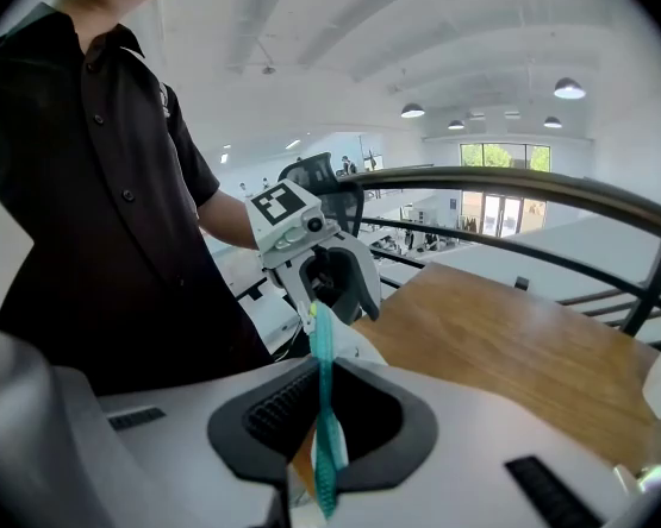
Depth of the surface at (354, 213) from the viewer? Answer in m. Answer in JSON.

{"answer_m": 0.747}

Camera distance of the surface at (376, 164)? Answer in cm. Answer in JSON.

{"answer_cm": 544.6}

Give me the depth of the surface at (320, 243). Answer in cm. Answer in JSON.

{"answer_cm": 21.8}

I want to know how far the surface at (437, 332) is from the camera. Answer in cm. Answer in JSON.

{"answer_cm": 32.6}

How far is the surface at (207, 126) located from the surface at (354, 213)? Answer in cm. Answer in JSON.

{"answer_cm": 413.4}

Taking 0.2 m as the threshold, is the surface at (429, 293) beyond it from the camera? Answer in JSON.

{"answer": true}

